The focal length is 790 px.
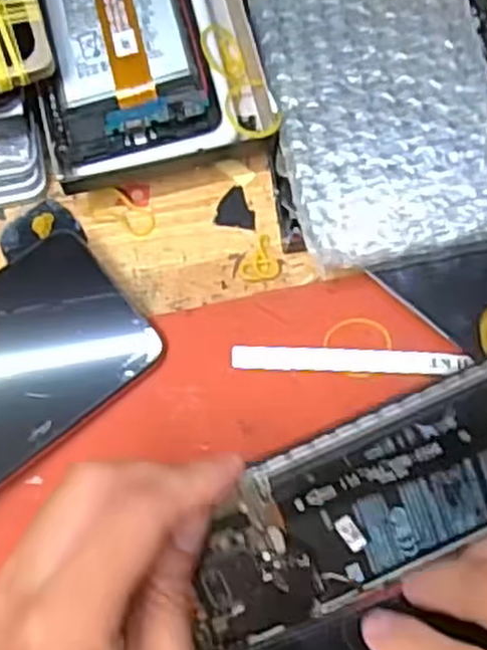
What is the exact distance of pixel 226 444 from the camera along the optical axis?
0.334 metres

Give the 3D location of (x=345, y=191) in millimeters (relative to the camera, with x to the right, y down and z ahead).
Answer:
(43, -56, 335)

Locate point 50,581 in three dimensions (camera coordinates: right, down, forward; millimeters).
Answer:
(-58, 77, 234)

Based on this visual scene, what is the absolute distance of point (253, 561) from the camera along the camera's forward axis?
295mm

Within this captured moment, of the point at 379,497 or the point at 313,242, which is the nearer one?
the point at 379,497

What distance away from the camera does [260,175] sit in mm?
370

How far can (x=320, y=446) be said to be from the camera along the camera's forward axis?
11.29 inches

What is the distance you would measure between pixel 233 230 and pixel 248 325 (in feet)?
0.155

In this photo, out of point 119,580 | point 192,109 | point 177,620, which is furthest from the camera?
point 192,109

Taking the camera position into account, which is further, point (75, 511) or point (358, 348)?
point (358, 348)

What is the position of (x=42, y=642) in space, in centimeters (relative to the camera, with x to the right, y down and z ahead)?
(-5.8, 9.2, 22.7)

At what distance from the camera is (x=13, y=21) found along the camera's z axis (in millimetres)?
322

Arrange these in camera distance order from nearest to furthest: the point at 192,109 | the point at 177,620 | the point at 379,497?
the point at 177,620, the point at 379,497, the point at 192,109

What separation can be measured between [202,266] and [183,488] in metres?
0.130

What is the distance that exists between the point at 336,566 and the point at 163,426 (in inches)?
3.53

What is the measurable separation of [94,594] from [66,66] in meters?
0.227

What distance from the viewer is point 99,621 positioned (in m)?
0.233

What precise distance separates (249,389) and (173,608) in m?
0.105

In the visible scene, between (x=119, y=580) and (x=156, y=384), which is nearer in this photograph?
(x=119, y=580)

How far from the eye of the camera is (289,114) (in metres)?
0.347

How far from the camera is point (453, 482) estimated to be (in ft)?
1.003

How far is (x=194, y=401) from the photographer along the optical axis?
33.9cm

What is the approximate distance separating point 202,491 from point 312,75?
0.193 metres
